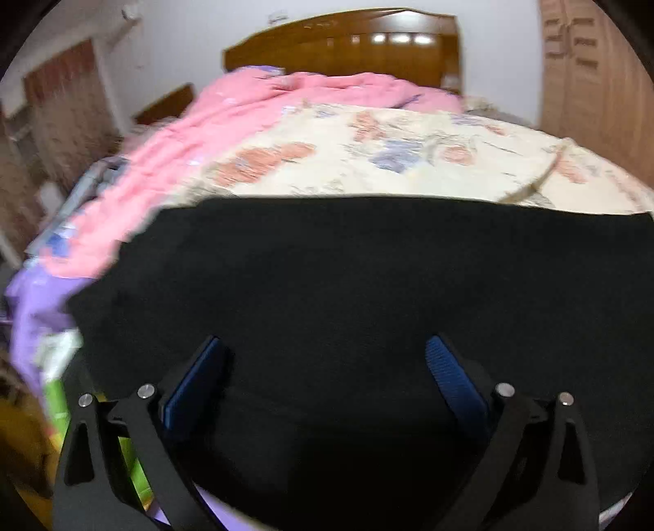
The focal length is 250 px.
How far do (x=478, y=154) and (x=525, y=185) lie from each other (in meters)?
0.085

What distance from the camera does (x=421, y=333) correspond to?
0.351 ft

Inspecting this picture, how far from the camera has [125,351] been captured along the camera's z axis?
0.327 feet

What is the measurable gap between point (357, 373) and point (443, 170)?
234mm

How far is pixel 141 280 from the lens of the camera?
0.434 ft

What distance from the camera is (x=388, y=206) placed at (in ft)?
0.514

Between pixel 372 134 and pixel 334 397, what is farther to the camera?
pixel 372 134

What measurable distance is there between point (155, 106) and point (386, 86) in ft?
9.633

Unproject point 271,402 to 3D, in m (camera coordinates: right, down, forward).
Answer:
(-0.022, 0.053, 0.089)

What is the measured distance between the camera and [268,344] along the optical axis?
4.23 inches

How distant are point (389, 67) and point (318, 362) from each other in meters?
1.693

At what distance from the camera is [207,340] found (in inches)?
3.75

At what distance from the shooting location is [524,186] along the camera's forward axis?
192mm

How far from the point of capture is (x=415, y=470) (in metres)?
0.066

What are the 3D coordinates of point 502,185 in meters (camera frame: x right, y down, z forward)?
(0.181, -0.085, 0.201)

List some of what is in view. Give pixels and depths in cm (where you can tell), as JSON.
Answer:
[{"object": "black pants", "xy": [348, 294], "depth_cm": 12.2}, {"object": "wardrobe", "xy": [592, 82]}, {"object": "pink blanket", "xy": [245, 121], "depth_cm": 66.7}, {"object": "floral quilt", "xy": [408, 163], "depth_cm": 26.0}]

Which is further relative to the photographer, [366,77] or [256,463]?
[366,77]

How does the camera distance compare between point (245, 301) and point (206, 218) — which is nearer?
point (245, 301)
